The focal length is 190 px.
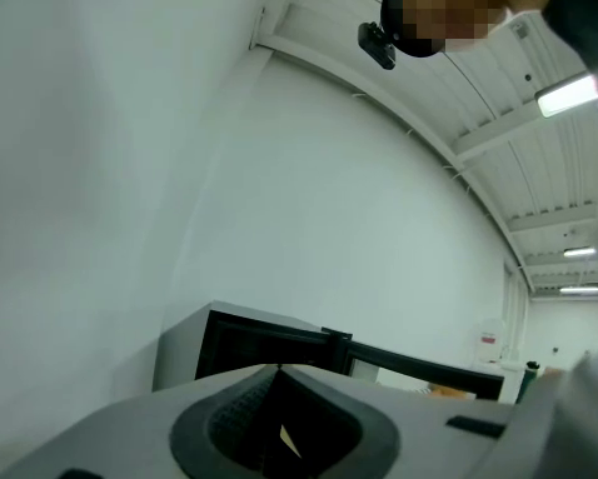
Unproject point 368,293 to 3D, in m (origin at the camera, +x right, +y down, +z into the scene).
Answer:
(0.379, 0.281, 0.973)

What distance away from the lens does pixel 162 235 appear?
0.619 metres

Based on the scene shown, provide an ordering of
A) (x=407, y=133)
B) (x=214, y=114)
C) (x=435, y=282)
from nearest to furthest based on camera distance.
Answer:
(x=214, y=114)
(x=435, y=282)
(x=407, y=133)

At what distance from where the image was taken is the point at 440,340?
1.215 metres

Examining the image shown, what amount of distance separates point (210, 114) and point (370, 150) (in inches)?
39.46

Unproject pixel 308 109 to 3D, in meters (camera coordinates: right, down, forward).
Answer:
(0.074, -0.815, 1.098)

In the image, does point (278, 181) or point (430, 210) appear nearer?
point (278, 181)

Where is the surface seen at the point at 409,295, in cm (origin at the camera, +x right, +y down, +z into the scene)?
(72.2, 34.1, 111.4)

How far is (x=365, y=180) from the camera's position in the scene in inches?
45.00

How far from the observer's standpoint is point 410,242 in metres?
1.210

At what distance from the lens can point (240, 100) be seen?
0.922 meters

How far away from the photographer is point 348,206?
1034mm

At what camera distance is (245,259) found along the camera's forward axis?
29.45 inches

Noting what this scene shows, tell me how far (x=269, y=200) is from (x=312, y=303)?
1.662 ft

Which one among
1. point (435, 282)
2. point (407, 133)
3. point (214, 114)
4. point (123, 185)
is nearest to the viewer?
point (123, 185)

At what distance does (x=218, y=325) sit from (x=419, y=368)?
46.0 centimetres

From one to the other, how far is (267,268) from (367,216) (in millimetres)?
655

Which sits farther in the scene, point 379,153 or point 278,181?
point 379,153

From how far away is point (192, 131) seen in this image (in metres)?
0.767

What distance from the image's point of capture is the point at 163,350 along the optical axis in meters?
0.526

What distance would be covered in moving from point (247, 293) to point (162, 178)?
1.963ft

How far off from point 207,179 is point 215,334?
0.651 m

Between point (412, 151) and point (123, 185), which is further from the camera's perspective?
point (412, 151)
